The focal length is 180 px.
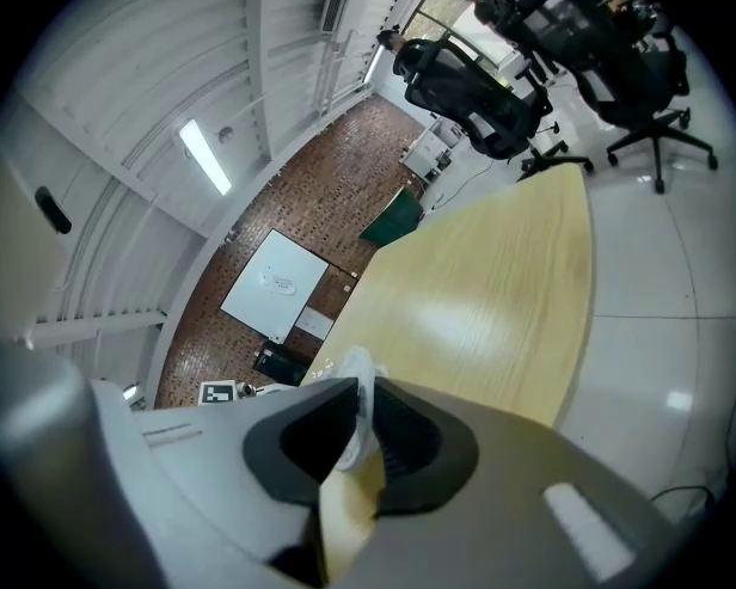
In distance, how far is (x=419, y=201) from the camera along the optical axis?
10.830ft

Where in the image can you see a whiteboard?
(276, 286)

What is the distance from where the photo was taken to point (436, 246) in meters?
0.30

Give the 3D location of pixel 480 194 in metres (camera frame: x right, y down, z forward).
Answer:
(1.183, -1.046, 1.557)

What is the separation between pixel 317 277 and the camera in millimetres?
2261

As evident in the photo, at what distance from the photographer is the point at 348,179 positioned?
9.653 ft

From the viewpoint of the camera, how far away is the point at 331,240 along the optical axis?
9.326 feet

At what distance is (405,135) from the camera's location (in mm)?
3397

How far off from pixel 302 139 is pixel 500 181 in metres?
3.37

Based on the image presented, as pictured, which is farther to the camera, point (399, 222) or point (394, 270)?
point (399, 222)

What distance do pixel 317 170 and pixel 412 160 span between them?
77.34 inches

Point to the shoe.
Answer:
(356, 369)

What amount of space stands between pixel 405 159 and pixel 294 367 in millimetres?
4322

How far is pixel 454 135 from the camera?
310.2 cm

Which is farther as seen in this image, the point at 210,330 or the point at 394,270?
the point at 210,330

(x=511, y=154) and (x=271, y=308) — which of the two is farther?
(x=271, y=308)

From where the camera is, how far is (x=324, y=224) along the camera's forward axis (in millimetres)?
2805

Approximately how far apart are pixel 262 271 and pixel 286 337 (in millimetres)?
853

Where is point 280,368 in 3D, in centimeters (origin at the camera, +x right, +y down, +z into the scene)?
(-116.7, 99.2, 218.2)
